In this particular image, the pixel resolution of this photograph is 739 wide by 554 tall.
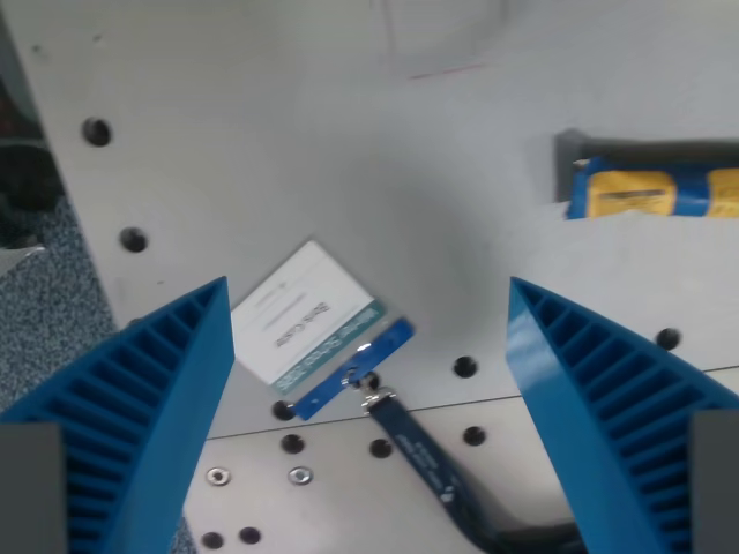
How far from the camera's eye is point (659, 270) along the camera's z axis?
1.536ft

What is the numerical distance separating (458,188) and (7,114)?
948 millimetres

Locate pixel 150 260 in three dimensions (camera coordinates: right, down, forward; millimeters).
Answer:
(-146, -16, 460)

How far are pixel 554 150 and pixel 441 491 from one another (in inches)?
10.29

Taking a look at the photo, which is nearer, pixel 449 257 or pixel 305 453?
pixel 449 257

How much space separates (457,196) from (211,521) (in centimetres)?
32.2

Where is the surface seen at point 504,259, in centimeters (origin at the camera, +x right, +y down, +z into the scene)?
(8.7, -1.7, 46.3)

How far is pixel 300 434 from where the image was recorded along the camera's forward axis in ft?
1.707

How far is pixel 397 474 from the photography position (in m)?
0.538

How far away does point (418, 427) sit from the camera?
0.517 m

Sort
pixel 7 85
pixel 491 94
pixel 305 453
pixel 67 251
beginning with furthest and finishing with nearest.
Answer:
pixel 67 251 → pixel 7 85 → pixel 305 453 → pixel 491 94

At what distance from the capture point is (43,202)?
1.360m

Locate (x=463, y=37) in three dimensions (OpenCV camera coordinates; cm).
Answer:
(5.2, -14.2, 40.3)

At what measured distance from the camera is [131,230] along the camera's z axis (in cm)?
45.1

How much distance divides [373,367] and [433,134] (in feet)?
0.557

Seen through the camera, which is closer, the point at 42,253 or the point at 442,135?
the point at 442,135

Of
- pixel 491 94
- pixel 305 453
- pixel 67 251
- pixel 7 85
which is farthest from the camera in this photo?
pixel 67 251

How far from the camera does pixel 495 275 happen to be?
468mm

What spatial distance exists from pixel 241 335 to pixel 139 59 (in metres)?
0.188

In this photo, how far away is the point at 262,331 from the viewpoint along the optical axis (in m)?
0.483

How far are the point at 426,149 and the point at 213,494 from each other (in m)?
0.313

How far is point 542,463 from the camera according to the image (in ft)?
1.759

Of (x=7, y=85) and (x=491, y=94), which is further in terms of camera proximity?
(x=7, y=85)
